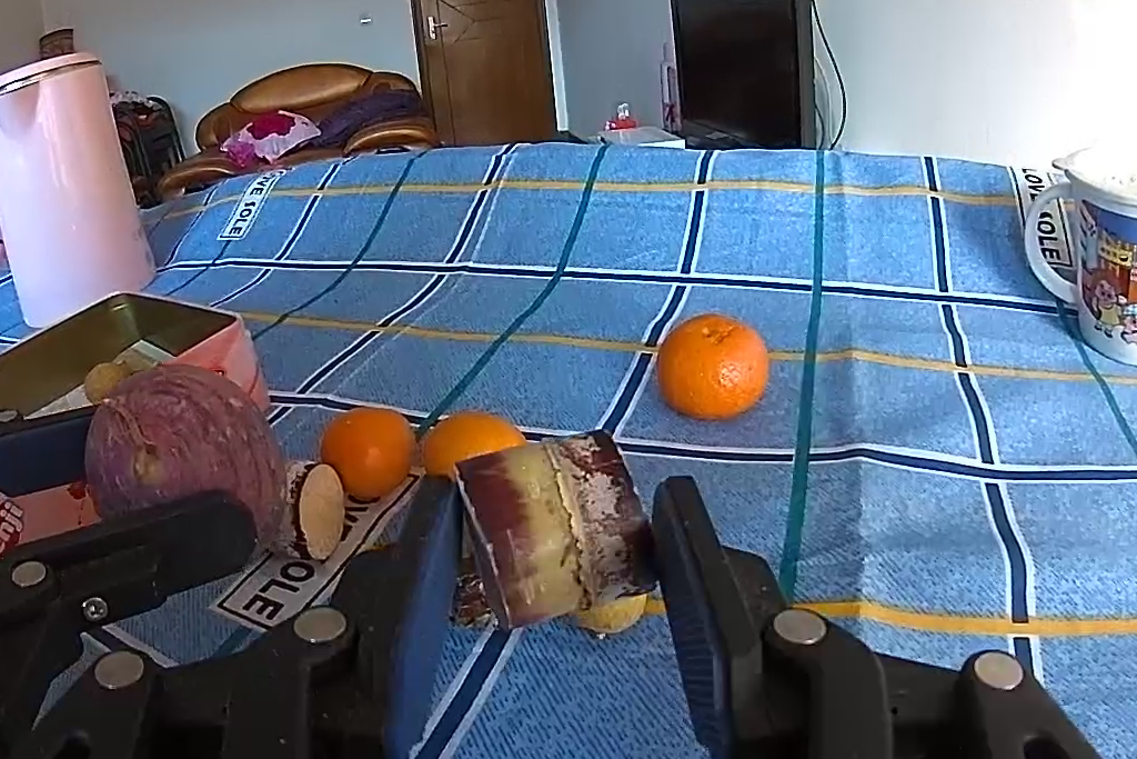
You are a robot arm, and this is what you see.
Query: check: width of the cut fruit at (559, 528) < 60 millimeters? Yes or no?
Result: Yes.
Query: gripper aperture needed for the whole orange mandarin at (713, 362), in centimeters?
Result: Somewhere near 4.6 centimeters.
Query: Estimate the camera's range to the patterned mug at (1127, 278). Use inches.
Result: Roughly 9.6 inches.
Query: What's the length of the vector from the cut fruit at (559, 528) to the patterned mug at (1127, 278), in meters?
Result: That's roughly 0.316 meters.
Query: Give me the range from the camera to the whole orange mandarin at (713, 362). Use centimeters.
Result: 26.6 centimeters.
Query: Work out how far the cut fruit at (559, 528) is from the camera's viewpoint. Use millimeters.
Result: I'd say 108 millimeters.
